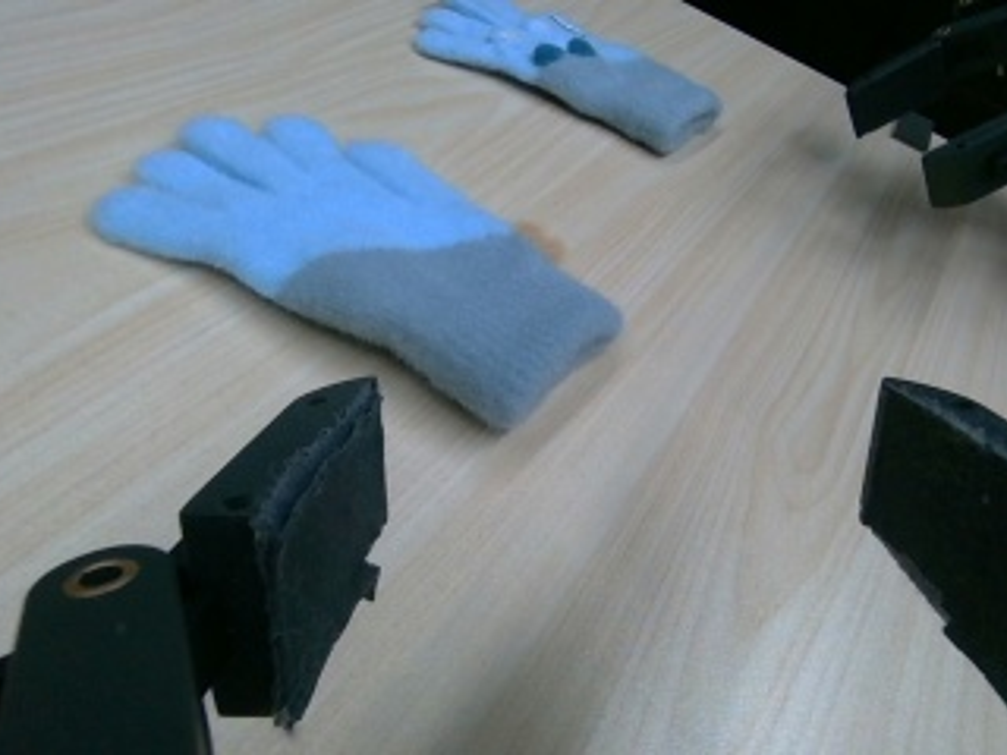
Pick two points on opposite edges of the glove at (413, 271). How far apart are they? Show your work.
Physical size ≈ 13.1 cm
Edges: (164, 151), (586, 355)
Size in the image = sqrt((586 - 164)^2 + (355 - 151)^2) = 469 px
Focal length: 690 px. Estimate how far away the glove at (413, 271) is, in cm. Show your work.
Depth = focal length * physical size / size in the image = 690 * 13.1 / 469 = 19.3 cm
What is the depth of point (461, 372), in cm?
15.5
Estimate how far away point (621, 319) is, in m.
0.188
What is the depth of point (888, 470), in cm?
8.9
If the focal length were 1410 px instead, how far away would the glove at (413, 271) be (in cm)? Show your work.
Depth = focal length * physical size / size in the image = 1410 * 13.1 / 469 = 39.4 cm
